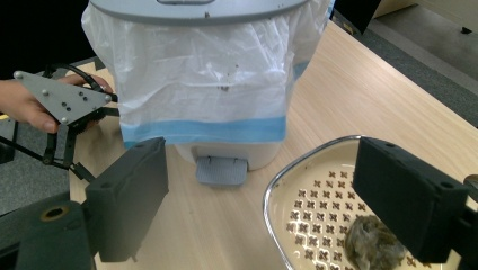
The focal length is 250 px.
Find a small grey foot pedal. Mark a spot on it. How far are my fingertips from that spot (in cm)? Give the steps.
Where the fingertips would meet: pixel (257, 153), depth: about 11.2 cm
Small grey foot pedal: pixel (221, 170), depth: about 32.8 cm
Forward = object depth - fingertip depth = 32.8 - 11.2 = 21.6 cm
Right of the fingertips: about -3.1 cm
Down from the fingertips: about 3.9 cm
Straight-line distance = sqrt(forward^2 + right^2 + down^2) = sqrt(21.6^2 + (-3.1)^2 + 3.9^2) = 22.2 cm
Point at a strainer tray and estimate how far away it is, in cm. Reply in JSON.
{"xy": [315, 224], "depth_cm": 21.2}
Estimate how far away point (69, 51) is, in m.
1.356
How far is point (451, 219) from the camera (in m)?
0.057
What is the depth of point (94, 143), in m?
0.401
